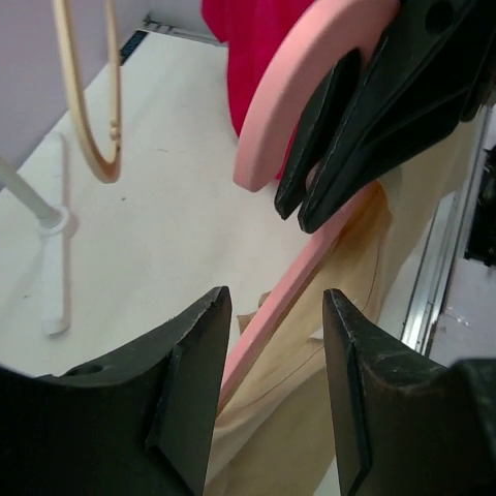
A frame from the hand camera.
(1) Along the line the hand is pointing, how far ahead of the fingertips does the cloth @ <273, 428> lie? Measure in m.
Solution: Estimated 0.059 m.
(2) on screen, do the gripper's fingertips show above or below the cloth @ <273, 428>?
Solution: The gripper's fingertips appear above the cloth @ <273, 428> in the picture.
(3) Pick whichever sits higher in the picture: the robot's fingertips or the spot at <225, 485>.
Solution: In the picture, the robot's fingertips appear higher than the spot at <225, 485>.
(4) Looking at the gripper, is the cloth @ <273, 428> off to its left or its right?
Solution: Left, that's it.
